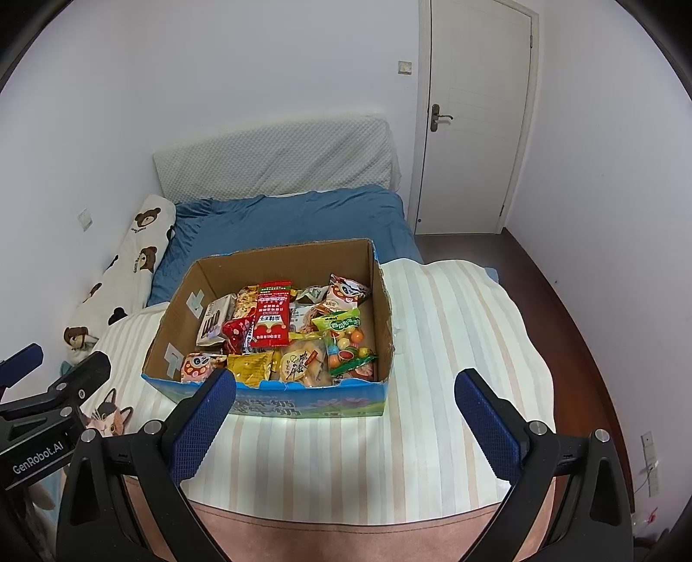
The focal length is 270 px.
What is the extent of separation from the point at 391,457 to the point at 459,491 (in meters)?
0.104

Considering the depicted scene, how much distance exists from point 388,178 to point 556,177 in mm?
1186

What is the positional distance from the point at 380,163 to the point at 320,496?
1.632 m

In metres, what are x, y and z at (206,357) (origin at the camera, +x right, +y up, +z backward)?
(-0.225, -0.107, -0.382)

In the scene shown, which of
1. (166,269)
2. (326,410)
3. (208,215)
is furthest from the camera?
(208,215)

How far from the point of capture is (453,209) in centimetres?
186.7

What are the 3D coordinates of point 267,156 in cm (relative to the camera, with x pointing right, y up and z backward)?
(-46.6, 80.7, -141.1)

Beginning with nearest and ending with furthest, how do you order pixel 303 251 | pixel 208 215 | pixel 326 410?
pixel 326 410, pixel 303 251, pixel 208 215

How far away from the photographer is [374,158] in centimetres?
147.4

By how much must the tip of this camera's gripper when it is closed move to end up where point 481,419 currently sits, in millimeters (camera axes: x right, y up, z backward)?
(48, -10, 50)

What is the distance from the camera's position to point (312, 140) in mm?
1382

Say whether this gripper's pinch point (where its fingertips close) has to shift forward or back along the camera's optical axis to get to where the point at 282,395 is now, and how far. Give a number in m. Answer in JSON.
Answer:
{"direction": "forward", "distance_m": 0.146}

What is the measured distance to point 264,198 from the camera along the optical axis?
149.6cm

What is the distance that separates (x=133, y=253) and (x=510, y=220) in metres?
2.643

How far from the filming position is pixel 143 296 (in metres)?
0.947

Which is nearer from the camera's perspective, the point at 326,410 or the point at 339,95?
the point at 326,410

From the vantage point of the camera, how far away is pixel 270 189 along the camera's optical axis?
1539 mm

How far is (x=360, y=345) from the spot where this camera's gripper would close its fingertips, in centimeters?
25.2

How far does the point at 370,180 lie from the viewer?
5.096ft

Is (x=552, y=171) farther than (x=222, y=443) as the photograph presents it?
Yes

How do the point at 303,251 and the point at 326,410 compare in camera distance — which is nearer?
the point at 326,410

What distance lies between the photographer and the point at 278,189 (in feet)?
5.073

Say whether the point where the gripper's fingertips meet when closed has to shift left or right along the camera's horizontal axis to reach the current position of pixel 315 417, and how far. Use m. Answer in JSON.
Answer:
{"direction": "left", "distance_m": 0.042}

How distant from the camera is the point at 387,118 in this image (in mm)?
1369

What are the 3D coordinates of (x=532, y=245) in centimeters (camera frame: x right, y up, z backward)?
(143.7, 35.3, -166.9)

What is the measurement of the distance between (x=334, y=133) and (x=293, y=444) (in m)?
1.542

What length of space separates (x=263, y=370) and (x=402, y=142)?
1613 mm
